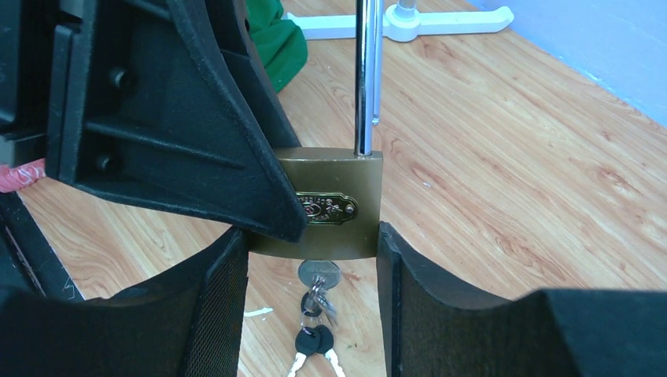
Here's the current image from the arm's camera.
1. Roughly how much farther back than the spot at (322, 236) is the spot at (480, 184), in mm?
283 millimeters.
2. How far from the camera would you say the lock @ (339, 181) is, in mm?
About 129 millimeters from the camera.
3. How far does the camera sit from the spot at (333, 14), in mm?
It's about 547 millimeters away.
4. distance the spot at (322, 236) and the lock @ (339, 181)
[mm]
The distance is about 24 millimeters.
